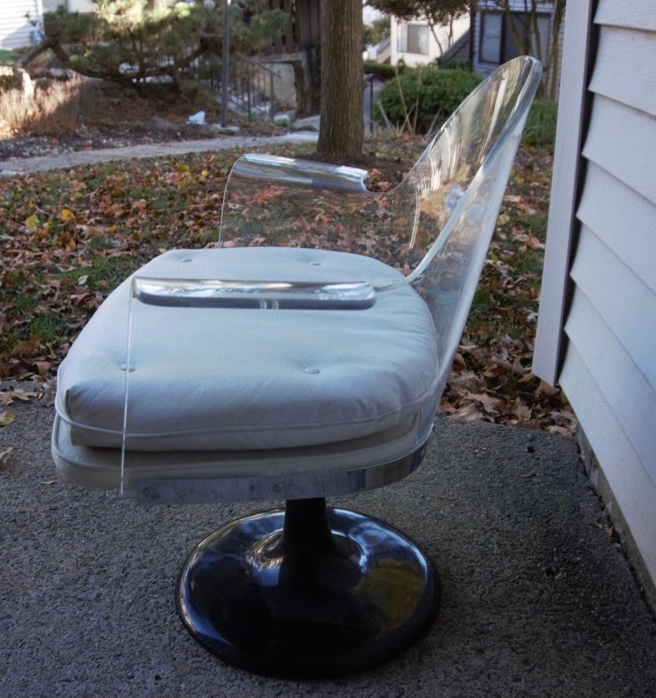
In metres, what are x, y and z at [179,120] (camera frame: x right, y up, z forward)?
(-2.49, 3.82, 13.43)

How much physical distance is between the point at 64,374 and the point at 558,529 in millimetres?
1546

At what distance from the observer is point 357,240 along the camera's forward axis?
7.79ft

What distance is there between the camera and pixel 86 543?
2.33 metres

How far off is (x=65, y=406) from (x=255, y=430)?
337mm

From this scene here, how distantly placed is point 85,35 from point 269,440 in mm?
14295

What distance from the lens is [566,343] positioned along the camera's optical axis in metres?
2.81

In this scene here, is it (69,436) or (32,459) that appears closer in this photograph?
(69,436)

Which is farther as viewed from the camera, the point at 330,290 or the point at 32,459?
the point at 32,459

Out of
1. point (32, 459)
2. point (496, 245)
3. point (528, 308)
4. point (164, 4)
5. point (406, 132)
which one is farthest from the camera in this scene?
point (164, 4)

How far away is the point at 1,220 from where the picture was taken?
5688 mm

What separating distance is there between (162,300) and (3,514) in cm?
147

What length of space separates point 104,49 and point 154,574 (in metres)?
13.4

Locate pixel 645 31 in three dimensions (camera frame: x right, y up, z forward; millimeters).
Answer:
(811, 810, 2045)

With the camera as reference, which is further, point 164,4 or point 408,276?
point 164,4

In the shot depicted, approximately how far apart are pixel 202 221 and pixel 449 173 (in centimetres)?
375

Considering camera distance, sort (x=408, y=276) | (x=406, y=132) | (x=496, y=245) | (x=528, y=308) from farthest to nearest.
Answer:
(x=406, y=132), (x=496, y=245), (x=528, y=308), (x=408, y=276)

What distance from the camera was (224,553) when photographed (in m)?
2.18

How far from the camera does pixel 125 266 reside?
470 cm

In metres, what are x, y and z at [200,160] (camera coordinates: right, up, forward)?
(-1.34, 1.99, 8.43)

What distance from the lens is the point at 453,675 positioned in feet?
5.99

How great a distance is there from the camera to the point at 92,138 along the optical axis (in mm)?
11102

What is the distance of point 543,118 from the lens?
9.94 metres
